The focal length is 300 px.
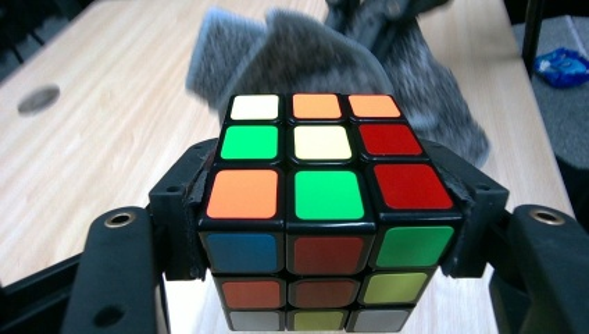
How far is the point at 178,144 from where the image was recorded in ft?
0.908

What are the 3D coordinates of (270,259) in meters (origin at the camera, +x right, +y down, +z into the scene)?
(-0.005, 0.022, 0.072)

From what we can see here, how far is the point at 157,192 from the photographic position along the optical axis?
71 millimetres

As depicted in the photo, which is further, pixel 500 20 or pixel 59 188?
pixel 500 20

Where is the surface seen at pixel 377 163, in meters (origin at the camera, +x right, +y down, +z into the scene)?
(0.022, -0.001, 0.079)

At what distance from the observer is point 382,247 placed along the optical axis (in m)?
0.071

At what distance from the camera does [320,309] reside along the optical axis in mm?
88

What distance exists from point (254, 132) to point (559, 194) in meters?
0.220

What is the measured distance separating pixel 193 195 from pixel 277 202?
0.86 inches

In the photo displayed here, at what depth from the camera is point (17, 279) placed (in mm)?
217

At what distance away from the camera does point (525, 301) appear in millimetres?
60

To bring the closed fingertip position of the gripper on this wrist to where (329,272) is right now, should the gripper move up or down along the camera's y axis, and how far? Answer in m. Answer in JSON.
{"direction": "down", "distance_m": 0.020}

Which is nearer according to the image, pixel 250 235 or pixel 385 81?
pixel 250 235

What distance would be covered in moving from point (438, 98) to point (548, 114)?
1.255 metres

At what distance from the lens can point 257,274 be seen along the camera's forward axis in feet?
0.251

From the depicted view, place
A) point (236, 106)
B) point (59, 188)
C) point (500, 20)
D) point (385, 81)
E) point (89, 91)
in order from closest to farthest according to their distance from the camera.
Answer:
1. point (236, 106)
2. point (385, 81)
3. point (59, 188)
4. point (500, 20)
5. point (89, 91)

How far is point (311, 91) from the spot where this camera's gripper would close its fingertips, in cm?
5.7

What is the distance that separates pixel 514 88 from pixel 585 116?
115.5 cm

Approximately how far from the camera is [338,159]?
0.080 m

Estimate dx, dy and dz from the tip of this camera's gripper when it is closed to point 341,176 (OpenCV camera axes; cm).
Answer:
(0.1, -0.4, -3.6)

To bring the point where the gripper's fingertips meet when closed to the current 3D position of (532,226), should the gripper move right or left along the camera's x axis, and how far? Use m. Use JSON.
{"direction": "right", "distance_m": 0.040}

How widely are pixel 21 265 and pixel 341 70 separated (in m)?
0.269

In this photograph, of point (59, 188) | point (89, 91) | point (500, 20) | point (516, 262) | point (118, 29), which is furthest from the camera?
point (118, 29)

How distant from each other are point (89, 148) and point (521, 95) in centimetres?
39.7

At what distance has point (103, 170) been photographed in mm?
270

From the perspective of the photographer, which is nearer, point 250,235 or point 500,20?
point 250,235

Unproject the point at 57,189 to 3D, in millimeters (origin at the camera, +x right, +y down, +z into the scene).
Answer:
(-208, 21, 264)
